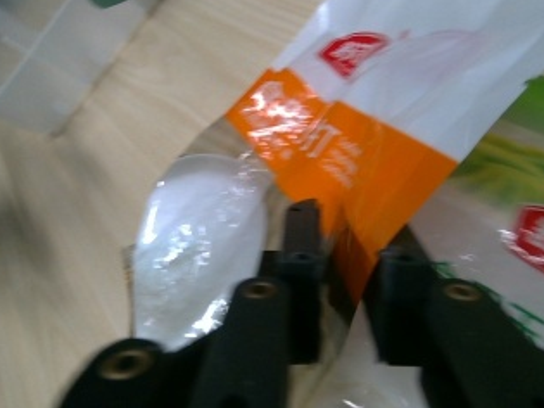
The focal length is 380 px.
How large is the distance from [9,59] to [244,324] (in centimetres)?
43.6

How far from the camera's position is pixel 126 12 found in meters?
0.300

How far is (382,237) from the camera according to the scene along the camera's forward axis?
0.265 ft

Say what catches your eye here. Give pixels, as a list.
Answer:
- orange bag (351, 158)

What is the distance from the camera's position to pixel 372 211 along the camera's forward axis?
8.4 cm

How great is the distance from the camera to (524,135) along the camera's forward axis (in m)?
0.118

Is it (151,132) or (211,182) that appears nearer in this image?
(211,182)

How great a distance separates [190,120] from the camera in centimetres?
24.0

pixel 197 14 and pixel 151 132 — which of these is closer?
pixel 151 132

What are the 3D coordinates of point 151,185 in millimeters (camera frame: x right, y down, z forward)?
(-74, -11, 238)

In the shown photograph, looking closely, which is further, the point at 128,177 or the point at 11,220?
the point at 11,220

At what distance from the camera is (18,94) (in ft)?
0.935

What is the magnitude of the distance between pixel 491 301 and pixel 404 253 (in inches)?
0.72

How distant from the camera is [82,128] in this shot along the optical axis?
31.1cm

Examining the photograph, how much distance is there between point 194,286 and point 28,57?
23.7 centimetres

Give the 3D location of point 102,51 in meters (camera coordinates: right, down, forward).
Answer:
(-0.133, -0.121, 0.306)

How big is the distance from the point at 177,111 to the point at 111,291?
0.118 m

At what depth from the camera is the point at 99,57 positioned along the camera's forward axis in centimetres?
30.7
